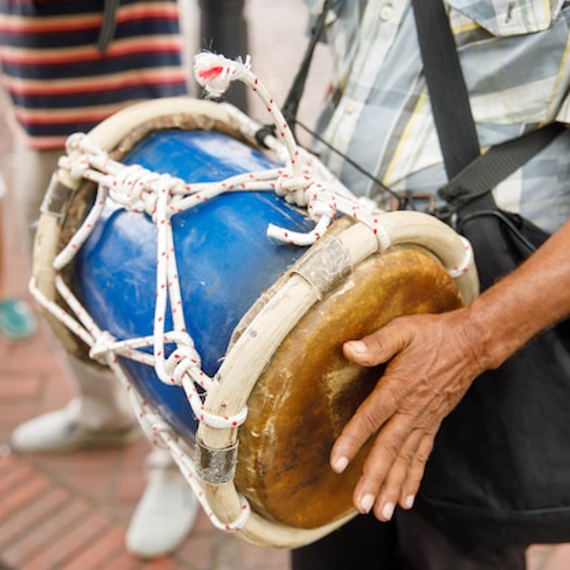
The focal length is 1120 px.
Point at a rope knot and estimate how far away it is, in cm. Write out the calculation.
Pixel: (218, 71)
Opposite edges: (193, 73), (248, 70)
Size in pixels = sqrt((248 - 193)^2 + (73 - 70)^2) = 55 px
Physical size ≈ 5.2 cm
Distance = focal length * physical size / size in pixels = 1120 * 5.2 / 55 = 105.9 cm
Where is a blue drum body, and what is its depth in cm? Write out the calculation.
Pixel: (200, 250)
Opposite edges: (137, 387), (235, 141)
Size in pixels = sqrt((235 - 137)^2 + (387 - 141)^2) = 265 px
Physical size ≈ 28.5 cm
Distance = focal length * physical size / size in pixels = 1120 * 28.5 / 265 = 120.5 cm
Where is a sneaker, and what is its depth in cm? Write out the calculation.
Pixel: (66, 435)
Opposite edges: (12, 433), (138, 435)
Size in pixels = sqrt((138 - 12)^2 + (435 - 433)^2) = 126 px
Physical size ≈ 24.7 cm
Distance = focal length * physical size / size in pixels = 1120 * 24.7 / 126 = 219.6 cm
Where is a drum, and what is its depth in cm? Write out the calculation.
Pixel: (239, 308)
Opposite edges: (108, 119), (354, 513)
Size in pixels = sqrt((354 - 108)^2 + (513 - 119)^2) = 464 px
Physical size ≈ 47.8 cm
Distance = focal length * physical size / size in pixels = 1120 * 47.8 / 464 = 115.4 cm
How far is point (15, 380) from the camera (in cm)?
244.6
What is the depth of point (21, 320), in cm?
262.3
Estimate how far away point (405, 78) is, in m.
1.267
